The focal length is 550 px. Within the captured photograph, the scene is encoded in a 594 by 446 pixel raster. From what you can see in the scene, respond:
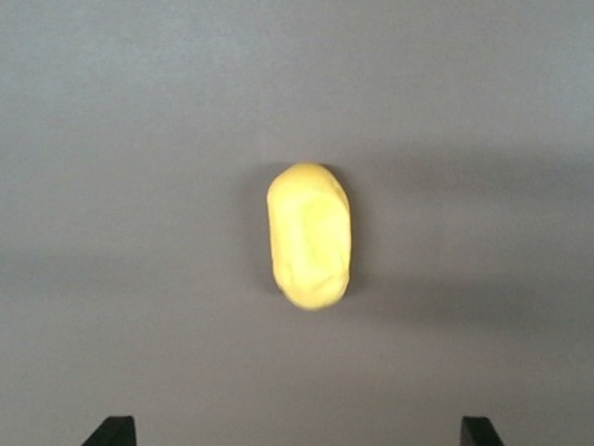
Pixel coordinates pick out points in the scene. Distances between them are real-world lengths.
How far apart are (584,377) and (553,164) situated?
157 mm

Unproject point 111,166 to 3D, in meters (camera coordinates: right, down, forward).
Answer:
(-0.125, -0.038, 0.383)

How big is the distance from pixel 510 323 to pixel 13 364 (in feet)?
1.21

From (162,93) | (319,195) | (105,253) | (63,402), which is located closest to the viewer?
(319,195)

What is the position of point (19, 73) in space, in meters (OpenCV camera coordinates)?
(-0.182, -0.098, 0.377)

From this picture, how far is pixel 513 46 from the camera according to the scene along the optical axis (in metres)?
0.34

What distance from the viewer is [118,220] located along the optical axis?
0.39 metres

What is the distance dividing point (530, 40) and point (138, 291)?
12.31 inches

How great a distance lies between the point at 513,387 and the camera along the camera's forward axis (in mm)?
385

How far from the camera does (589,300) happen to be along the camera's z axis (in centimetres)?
36.7

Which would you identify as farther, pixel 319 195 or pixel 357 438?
pixel 357 438

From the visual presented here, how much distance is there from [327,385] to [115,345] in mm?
158

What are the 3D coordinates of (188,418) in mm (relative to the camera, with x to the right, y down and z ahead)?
(-82, 148, 416)

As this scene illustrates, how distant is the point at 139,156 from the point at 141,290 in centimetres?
9.5

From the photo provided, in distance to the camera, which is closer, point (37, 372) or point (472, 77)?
point (472, 77)

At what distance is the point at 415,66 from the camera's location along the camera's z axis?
0.35 meters

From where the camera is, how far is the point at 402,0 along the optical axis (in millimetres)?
343

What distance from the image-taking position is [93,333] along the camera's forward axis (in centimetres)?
40.9

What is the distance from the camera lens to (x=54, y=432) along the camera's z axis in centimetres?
43.0

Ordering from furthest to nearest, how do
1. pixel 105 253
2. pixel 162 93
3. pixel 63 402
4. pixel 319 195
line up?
pixel 63 402 > pixel 105 253 > pixel 162 93 > pixel 319 195

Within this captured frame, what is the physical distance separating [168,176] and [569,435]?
0.34 metres

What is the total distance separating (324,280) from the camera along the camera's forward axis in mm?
335

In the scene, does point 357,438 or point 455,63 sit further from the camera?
point 357,438
